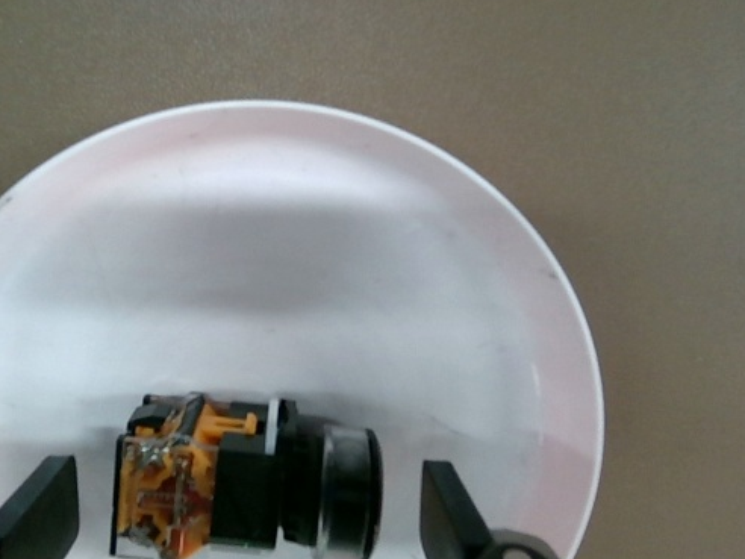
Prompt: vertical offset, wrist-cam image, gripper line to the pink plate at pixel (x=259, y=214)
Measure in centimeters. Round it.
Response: Up: 7 cm

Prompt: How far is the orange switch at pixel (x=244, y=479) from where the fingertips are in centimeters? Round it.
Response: 2 cm

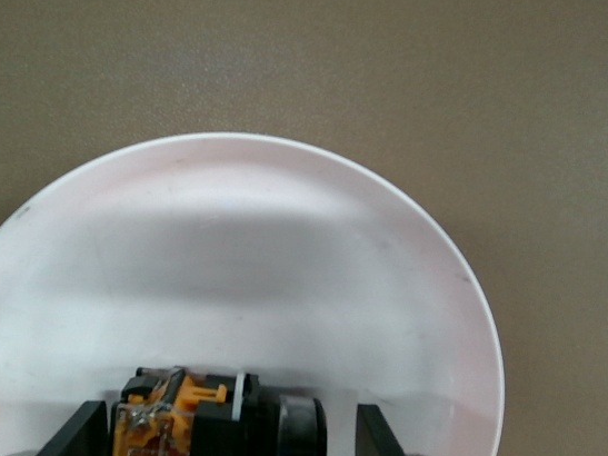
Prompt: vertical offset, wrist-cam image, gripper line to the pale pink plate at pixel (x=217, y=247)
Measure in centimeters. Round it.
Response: Up: 7 cm

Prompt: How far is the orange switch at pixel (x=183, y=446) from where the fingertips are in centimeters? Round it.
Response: 3 cm

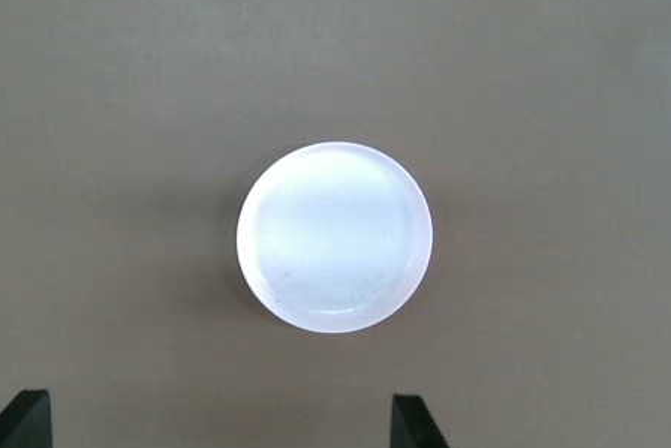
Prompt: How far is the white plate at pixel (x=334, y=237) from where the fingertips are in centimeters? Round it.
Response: 41 cm

